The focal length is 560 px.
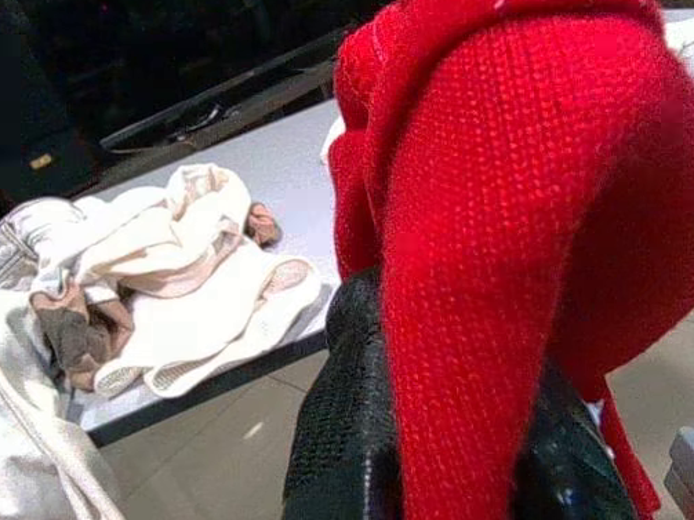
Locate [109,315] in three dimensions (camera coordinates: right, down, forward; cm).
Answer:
(-18.4, 4.3, 44.1)

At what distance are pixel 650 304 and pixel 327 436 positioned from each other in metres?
0.047

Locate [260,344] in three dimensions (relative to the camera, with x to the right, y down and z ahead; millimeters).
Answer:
(-59, 58, 380)

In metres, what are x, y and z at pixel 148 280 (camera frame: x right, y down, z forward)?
(-0.158, 0.017, 0.450)

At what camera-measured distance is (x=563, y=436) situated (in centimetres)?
6.2

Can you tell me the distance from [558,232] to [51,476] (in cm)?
38.3

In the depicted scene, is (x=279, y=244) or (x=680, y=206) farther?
(x=279, y=244)

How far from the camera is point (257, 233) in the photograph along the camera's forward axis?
527 millimetres

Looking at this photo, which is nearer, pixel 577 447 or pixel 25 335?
pixel 577 447

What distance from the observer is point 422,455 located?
5.5 centimetres

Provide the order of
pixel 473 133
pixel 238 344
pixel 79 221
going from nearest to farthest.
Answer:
1. pixel 473 133
2. pixel 238 344
3. pixel 79 221

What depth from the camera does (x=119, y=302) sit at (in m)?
0.449

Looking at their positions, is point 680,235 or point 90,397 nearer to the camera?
point 680,235

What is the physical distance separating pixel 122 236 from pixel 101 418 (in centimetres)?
15.1

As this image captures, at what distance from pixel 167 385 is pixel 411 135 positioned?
356 mm

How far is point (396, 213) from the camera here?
0.196 ft

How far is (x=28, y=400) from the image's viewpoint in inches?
14.27

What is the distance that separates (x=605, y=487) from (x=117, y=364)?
374 mm

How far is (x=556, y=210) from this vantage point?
0.050m

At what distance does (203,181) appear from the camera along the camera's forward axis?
59.9cm

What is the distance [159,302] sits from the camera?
0.460 meters

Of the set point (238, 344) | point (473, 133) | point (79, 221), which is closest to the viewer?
point (473, 133)

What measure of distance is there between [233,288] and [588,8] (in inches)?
15.67
